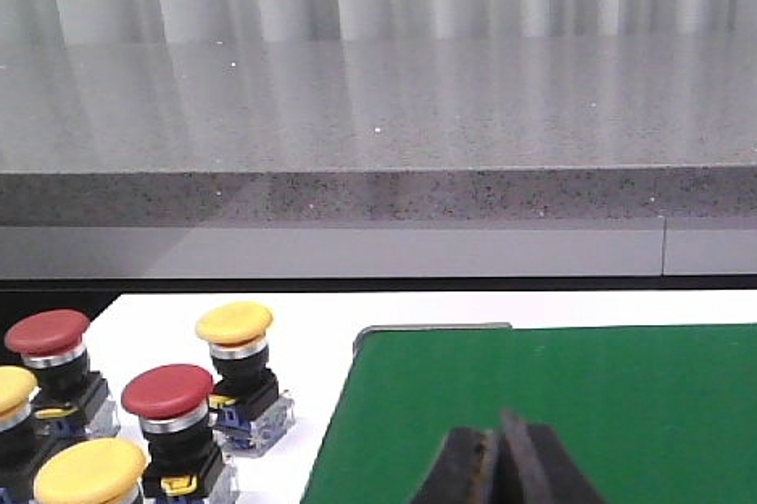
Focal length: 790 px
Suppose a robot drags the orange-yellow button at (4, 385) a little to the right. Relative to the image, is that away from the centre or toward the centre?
Toward the centre.

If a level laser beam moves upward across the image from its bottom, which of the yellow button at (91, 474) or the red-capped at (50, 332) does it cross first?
The yellow button.

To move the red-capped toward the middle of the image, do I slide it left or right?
Right.

